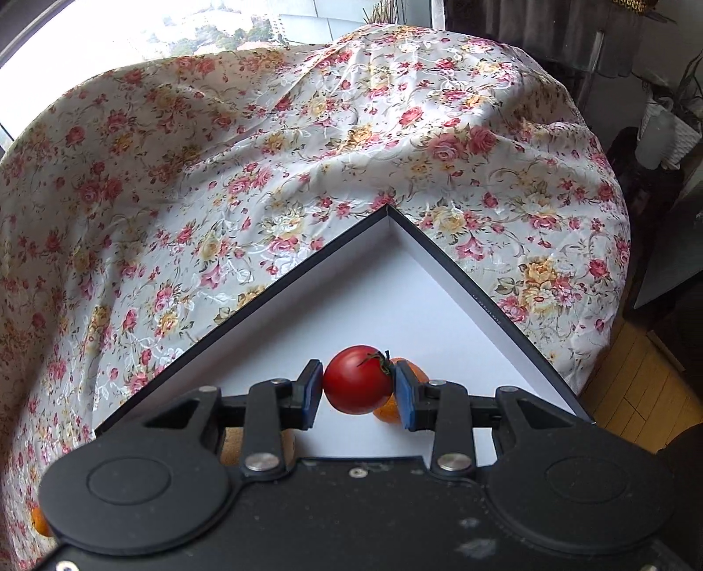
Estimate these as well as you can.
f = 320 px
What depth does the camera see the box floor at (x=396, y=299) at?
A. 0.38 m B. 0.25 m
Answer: B
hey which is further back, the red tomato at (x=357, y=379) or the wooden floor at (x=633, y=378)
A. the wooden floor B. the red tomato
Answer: A
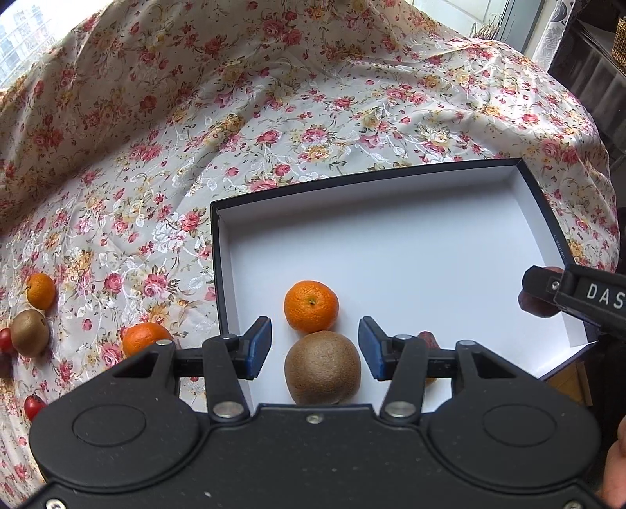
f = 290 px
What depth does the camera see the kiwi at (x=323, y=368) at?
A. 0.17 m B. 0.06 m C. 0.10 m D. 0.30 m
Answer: A
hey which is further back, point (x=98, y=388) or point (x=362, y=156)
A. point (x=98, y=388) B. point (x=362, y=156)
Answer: B
